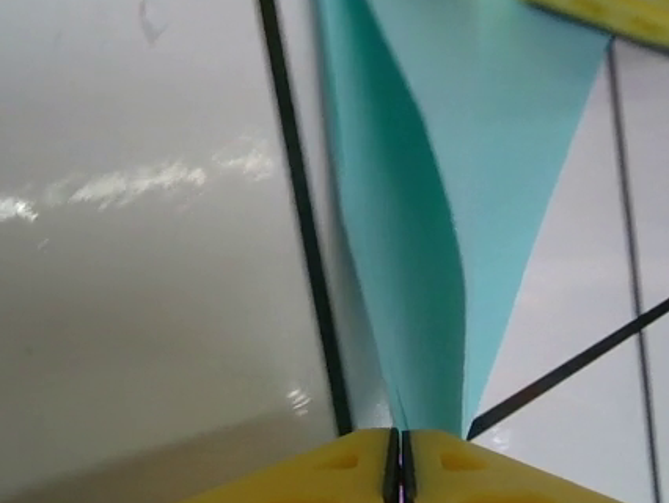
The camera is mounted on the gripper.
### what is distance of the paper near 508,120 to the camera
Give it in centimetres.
Depth: 13.0 centimetres.

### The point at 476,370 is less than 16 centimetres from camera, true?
yep

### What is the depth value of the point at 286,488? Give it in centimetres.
7.3 centimetres, roughly.

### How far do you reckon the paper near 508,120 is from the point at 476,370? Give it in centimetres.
That's roughly 5.3 centimetres.

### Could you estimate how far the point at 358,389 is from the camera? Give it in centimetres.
Somewhere near 11.0 centimetres.

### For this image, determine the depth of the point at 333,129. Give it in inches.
About 4.1 inches.

